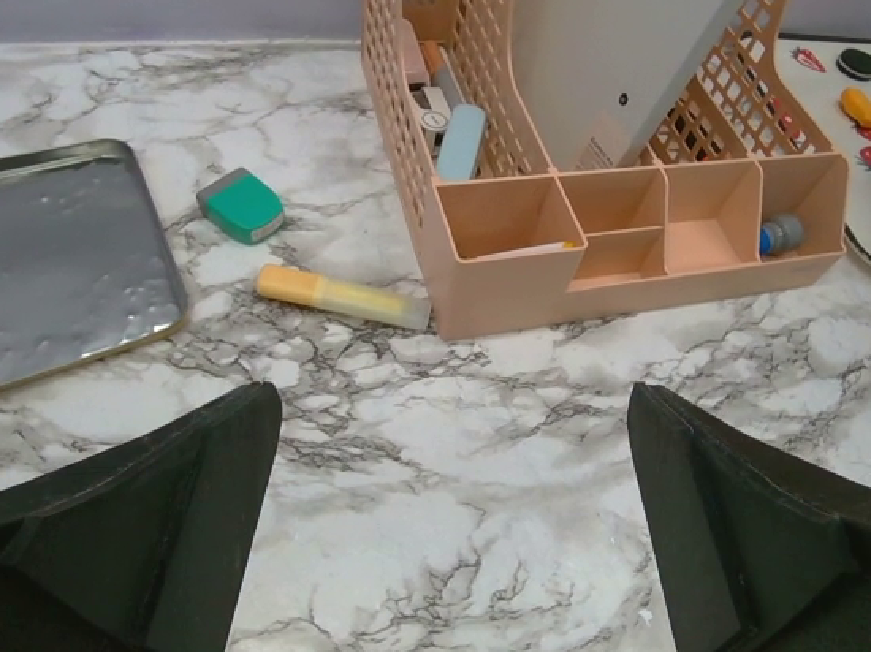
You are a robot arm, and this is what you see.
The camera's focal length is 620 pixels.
What lateral offset do the fingertips have to make up to be aligned with the yellow marker at pixel 290,285?
Left 12.0 cm
By how much should the gripper move forward to bring its tips level with the yellow marker at pixel 290,285?
20.3 cm
How far across, left or right, is the peach organizer at pixel 659,233 from the jaws?
Right 13.3 cm
How far is the green eraser at pixel 238,203 displaced sideways from the gripper fingers?
Left 16.7 cm
